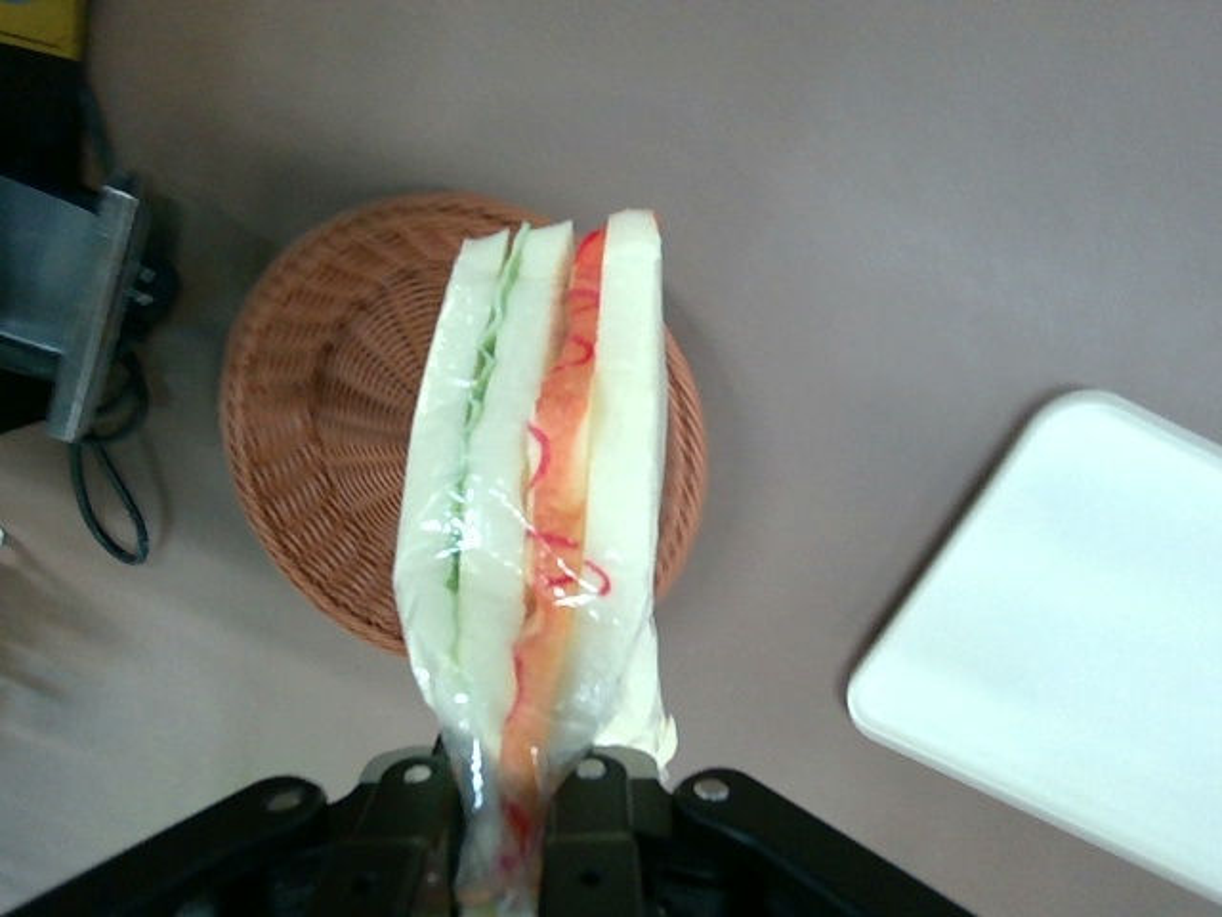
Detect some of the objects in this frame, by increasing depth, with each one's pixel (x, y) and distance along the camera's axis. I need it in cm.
1. brown wicker basket: [327, 354]; 46.9 cm
2. white plastic tray: [1058, 658]; 48.4 cm

